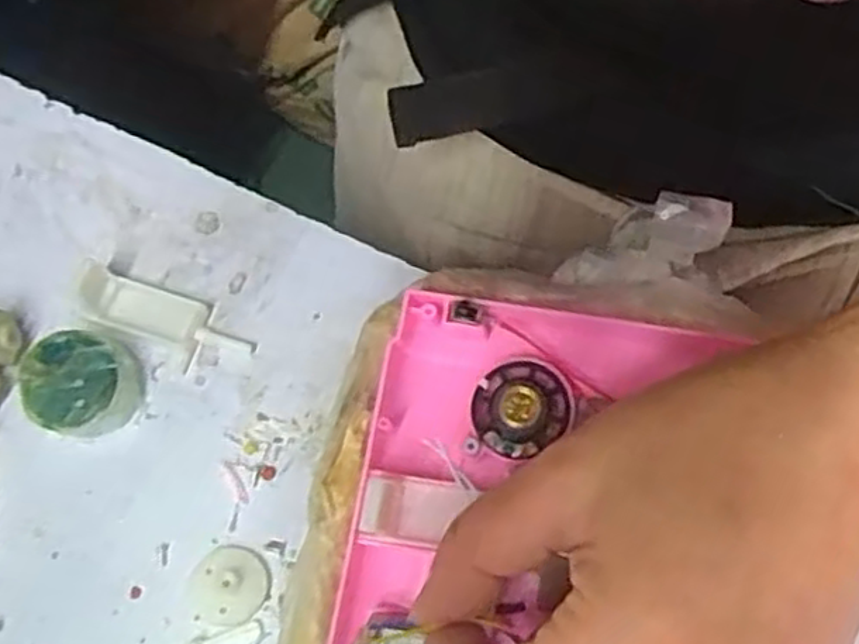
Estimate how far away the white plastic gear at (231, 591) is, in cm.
28.0
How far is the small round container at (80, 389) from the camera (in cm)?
29.1
